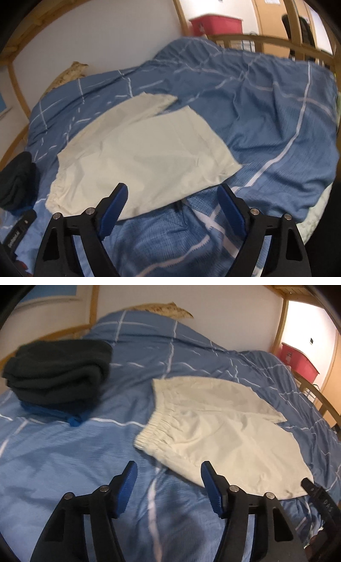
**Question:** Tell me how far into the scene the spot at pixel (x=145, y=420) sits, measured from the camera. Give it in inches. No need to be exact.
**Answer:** 9 inches

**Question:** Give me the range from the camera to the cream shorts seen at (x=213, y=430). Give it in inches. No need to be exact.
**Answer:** 8 inches

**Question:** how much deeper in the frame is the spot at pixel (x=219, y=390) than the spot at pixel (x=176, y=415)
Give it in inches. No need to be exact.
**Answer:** 5 inches

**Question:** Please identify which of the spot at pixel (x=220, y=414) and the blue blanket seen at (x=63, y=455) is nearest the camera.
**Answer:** the blue blanket seen at (x=63, y=455)

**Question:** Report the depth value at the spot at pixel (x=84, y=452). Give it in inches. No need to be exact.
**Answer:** 6 inches

